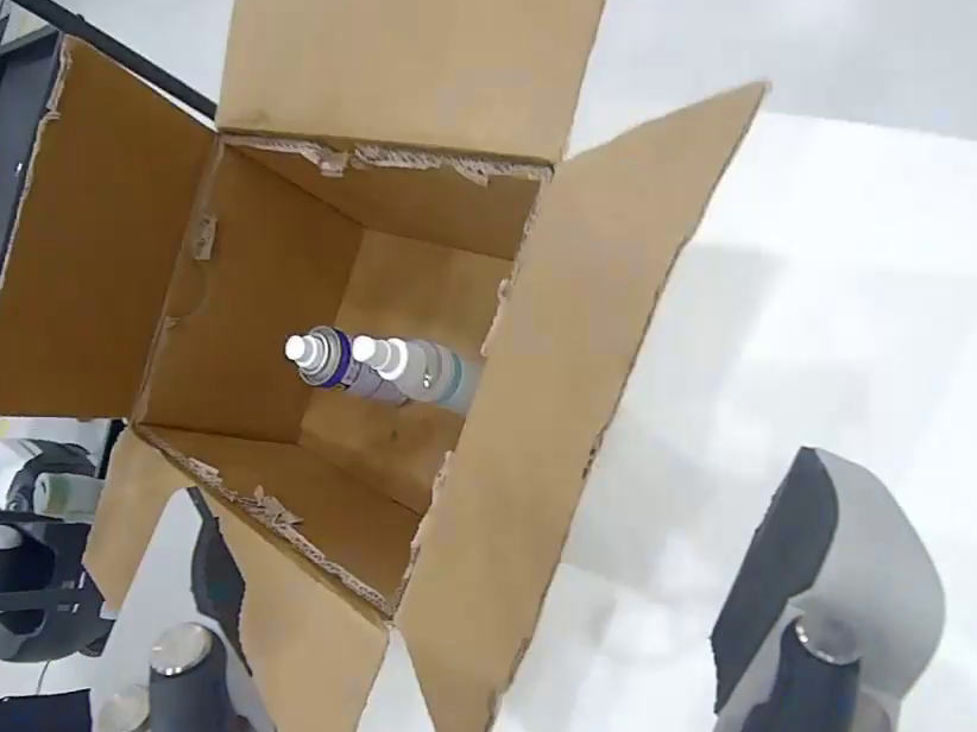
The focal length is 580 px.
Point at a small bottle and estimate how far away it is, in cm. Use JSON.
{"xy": [429, 371], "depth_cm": 38.7}
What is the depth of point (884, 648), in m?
0.076
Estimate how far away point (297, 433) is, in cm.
55.5
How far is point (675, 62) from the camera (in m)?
1.088
